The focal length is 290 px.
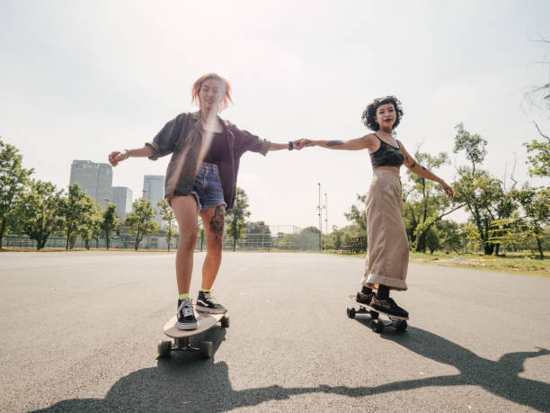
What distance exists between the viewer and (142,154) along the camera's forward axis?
2.48 m

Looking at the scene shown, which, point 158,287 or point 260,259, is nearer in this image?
point 158,287

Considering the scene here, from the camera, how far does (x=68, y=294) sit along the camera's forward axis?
4008 mm

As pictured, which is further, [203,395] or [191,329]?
[191,329]

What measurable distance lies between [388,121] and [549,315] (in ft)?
9.58

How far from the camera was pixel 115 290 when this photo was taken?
4445 millimetres

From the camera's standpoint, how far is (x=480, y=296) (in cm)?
457

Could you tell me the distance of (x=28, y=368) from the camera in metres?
1.62

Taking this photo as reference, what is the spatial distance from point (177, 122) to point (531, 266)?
1338 centimetres

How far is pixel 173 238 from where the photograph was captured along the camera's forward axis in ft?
182

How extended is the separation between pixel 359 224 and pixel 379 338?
48898 mm

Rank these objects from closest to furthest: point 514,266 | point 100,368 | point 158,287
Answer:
point 100,368 → point 158,287 → point 514,266

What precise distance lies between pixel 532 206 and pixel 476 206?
17.5 metres

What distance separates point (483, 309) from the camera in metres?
3.60

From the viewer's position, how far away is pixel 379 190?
300 centimetres

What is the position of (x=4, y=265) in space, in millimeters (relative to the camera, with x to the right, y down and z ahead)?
(-7812, 1716, 8312)

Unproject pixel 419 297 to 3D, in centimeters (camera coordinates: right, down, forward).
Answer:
(222, 140, 442)

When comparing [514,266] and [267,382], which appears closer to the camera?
[267,382]

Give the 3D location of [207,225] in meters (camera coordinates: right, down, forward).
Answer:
(-0.67, 0.19, 2.82)

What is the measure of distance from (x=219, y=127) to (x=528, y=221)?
17976 millimetres

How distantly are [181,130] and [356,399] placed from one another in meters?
2.38

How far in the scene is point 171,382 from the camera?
4.88ft

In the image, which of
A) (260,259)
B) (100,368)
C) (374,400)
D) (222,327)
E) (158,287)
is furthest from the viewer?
(260,259)
